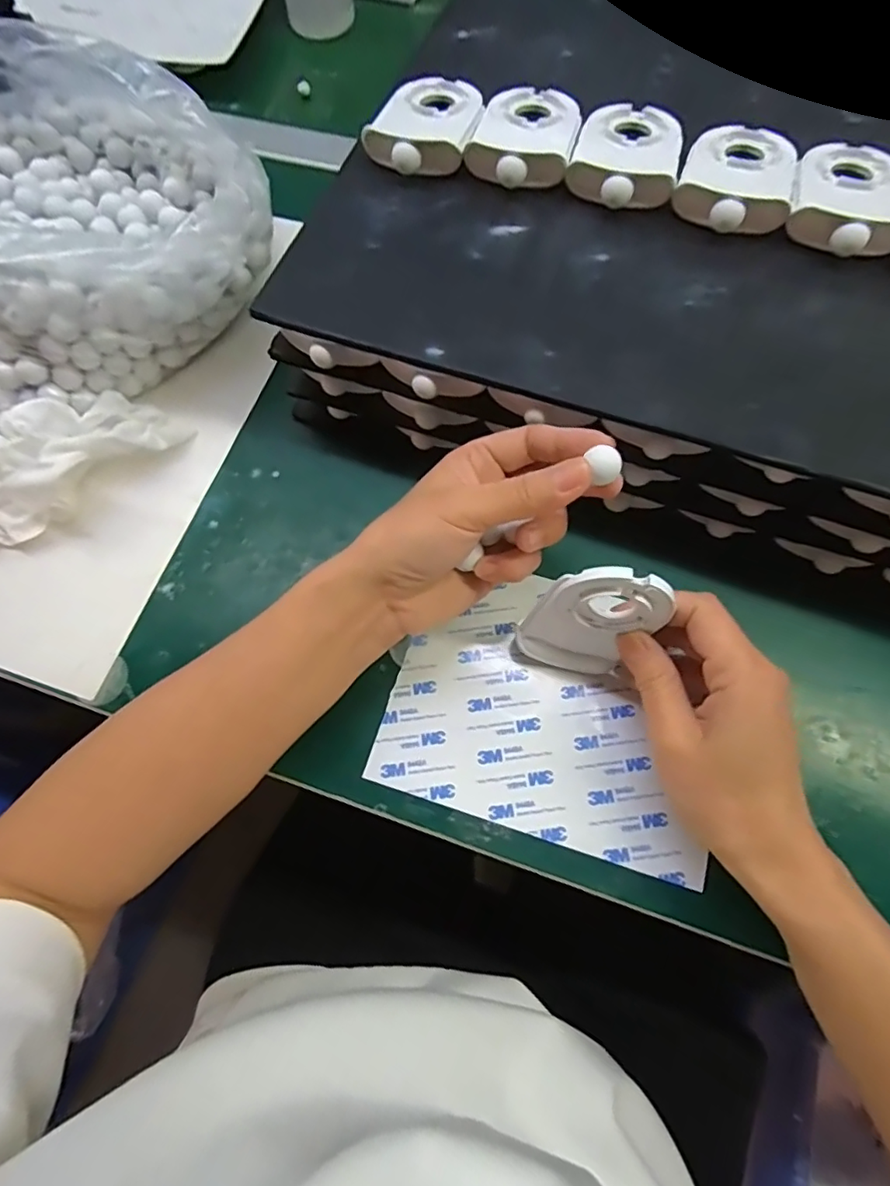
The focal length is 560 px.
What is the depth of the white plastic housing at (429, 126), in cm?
32.7
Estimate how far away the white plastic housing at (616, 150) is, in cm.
31.4
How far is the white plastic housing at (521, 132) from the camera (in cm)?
32.2
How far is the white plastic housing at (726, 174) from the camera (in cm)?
30.4
